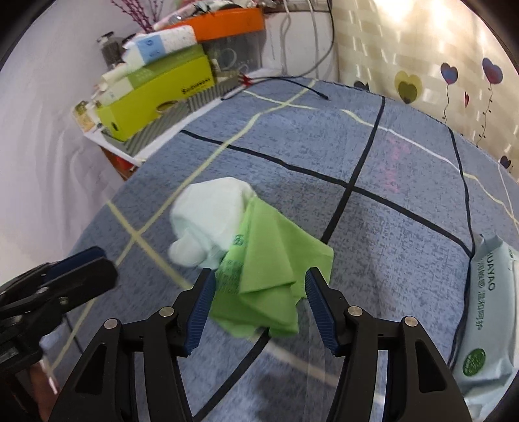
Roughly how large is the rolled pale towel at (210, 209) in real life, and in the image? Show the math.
True size ≈ 7.0 cm
Endpoints: (181, 266), (227, 177)
Size in the image = √((227 - 181)² + (266 - 177)²) = 100 px
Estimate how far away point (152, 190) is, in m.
0.197
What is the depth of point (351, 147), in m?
0.192
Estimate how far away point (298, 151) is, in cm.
19.7
